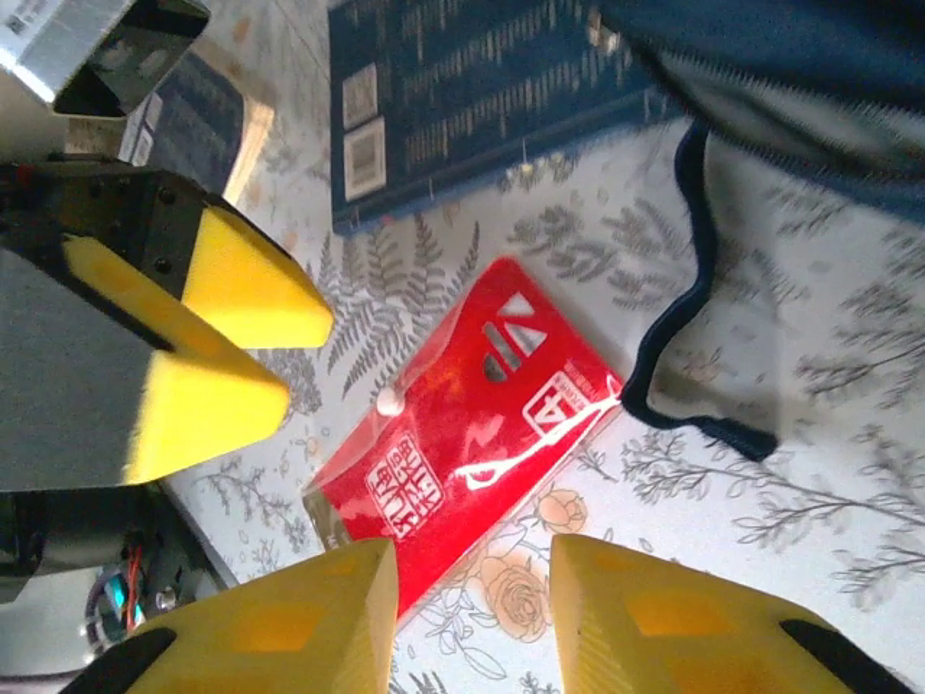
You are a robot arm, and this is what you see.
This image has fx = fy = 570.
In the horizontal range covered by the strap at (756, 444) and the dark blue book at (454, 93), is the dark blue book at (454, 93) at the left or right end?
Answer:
left
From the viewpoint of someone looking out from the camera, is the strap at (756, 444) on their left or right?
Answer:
right
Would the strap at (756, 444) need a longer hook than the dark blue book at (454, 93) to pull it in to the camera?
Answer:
no
